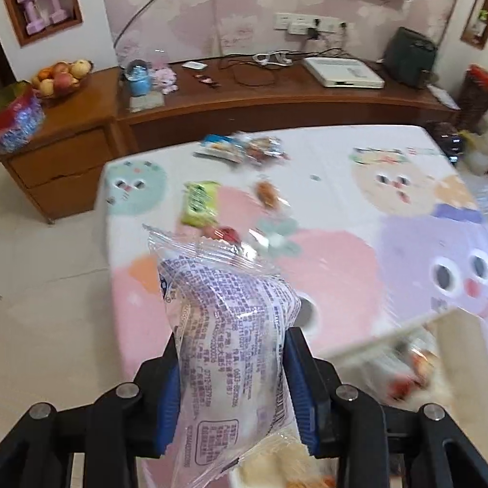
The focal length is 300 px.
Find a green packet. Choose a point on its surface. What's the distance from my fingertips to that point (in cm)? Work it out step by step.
Where the fingertips would meet: pixel (232, 338), depth ~ 13.1 cm
Green packet: pixel (200, 200), depth ~ 39.9 cm
Forward = object depth - fingertip depth = 39.9 - 13.1 = 26.8 cm
Right of the fingertips ~ -4.3 cm
Down from the fingertips ~ -11.7 cm
Distance = sqrt(forward**2 + right**2 + down**2) = sqrt(26.8**2 + (-4.3)**2 + (-11.7)**2) = 29.6 cm
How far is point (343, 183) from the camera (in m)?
0.44
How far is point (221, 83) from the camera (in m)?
1.05
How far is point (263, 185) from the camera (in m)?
0.42
